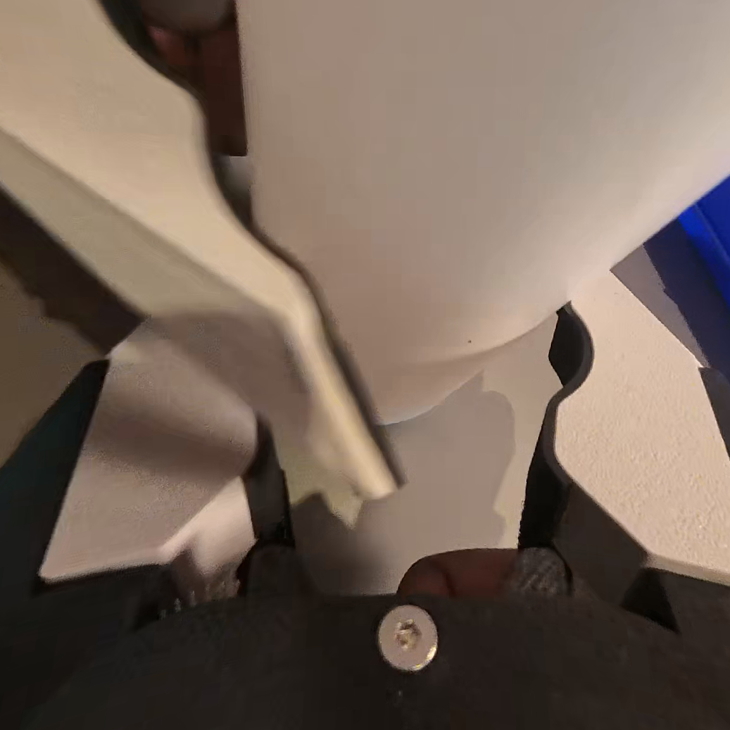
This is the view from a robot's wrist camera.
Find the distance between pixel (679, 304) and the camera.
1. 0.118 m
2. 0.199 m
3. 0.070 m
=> 2
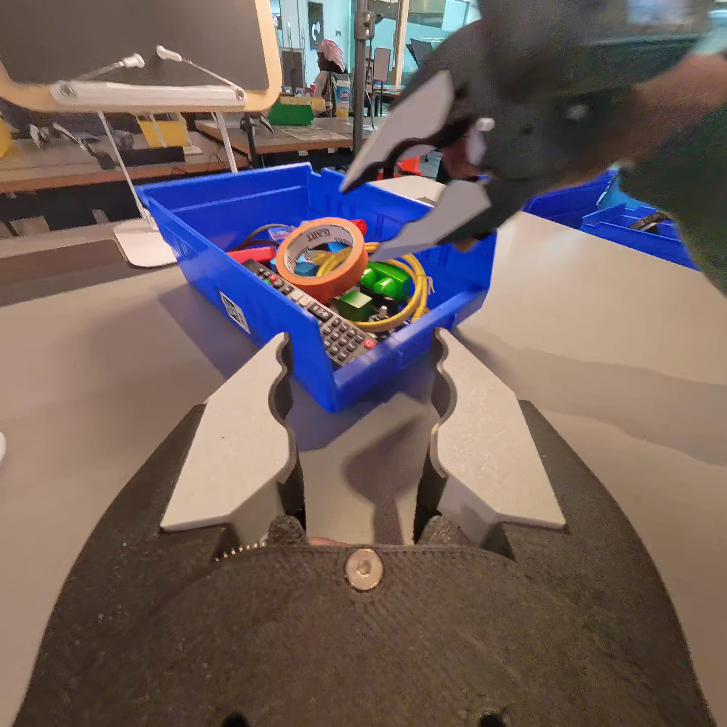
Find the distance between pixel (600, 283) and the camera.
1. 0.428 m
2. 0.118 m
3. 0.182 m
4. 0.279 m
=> 1
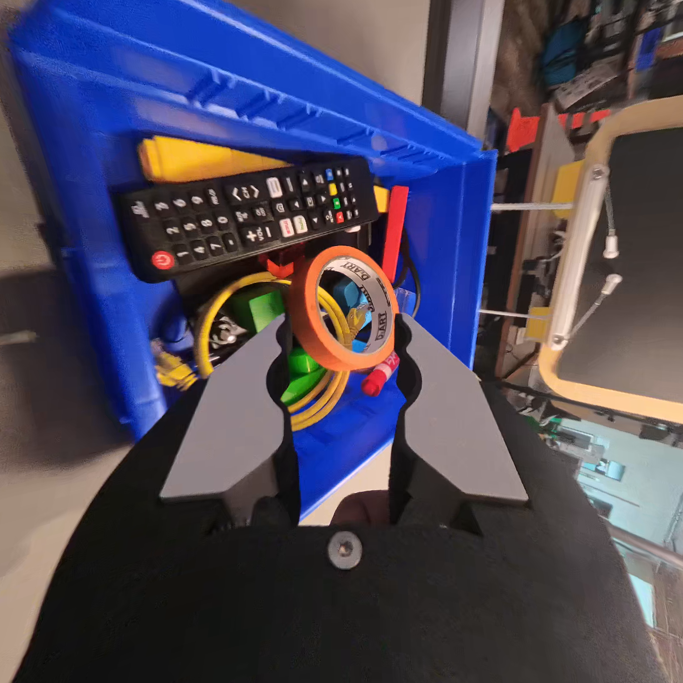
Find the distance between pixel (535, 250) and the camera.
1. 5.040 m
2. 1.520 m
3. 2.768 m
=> 2
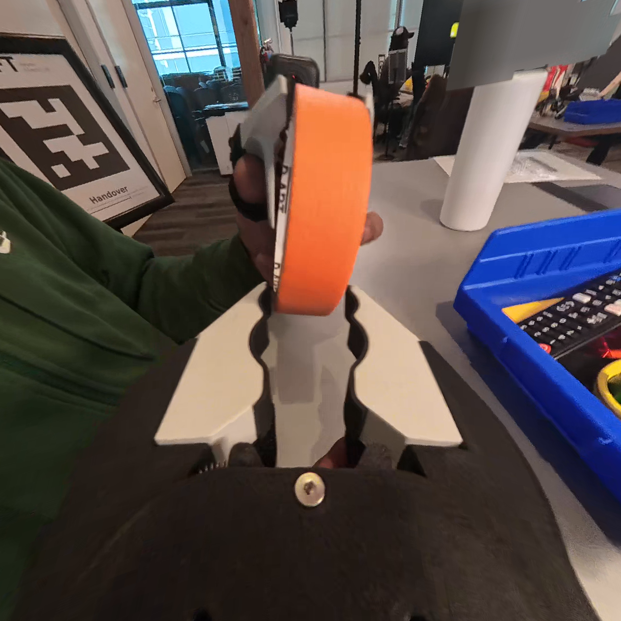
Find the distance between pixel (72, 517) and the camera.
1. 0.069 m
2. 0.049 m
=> 2
